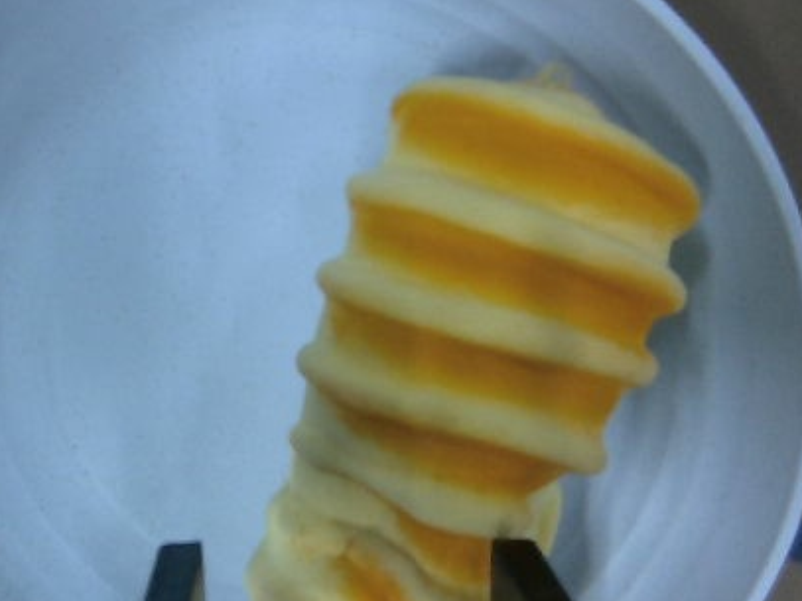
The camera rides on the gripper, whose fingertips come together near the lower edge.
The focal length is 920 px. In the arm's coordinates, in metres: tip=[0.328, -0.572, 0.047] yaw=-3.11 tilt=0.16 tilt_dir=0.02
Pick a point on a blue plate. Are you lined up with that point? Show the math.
Blue plate: pixel (77, 300)
Where the gripper would land: (345, 591)
Error right in the picture ~ -0.065 m
Error up in the picture ~ 0.045 m
Picture right, in the arm's axes = (cos(yaw), sin(yaw)) = (cos(-3.11), sin(-3.11)) = (-1.000, -0.032)
Picture up, in the arm's axes = (-sin(yaw), cos(yaw)) = (0.032, -1.000)
Move = error right * picture right + error up * picture up = -0.065 * (-1.000, -0.032) + 0.045 * (0.032, -1.000) = (0.066, -0.043) m
Goal = tip + move = (0.328, -0.572) + (0.066, -0.043) = (0.394, -0.615) m
Length of the move = sqrt(0.066**2 + (-0.043)**2) = 0.079 m
Lined up (within 0.02 m)? 0.079 >= 0.02, so no
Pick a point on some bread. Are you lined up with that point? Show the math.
Bread: pixel (489, 322)
Where the gripper would land: (345, 591)
Error right in the picture ~ 0.025 m
Error up in the picture ~ 0.047 m
Picture right, in the arm's axes = (cos(yaw), sin(yaw)) = (cos(-3.11), sin(-3.11)) = (-1.000, -0.032)
Picture up, in the arm's axes = (-sin(yaw), cos(yaw)) = (0.032, -1.000)
Move = error right * picture right + error up * picture up = 0.025 * (-1.000, -0.032) + 0.047 * (0.032, -1.000) = (-0.023, -0.048) m
Goal = tip + move = (0.328, -0.572) + (-0.023, -0.048) = (0.305, -0.620) m
Length of the move = sqrt((-0.023)**2 + (-0.048)**2) = 0.053 m
Lined up (within 0.02 m)? 0.053 >= 0.02, so no
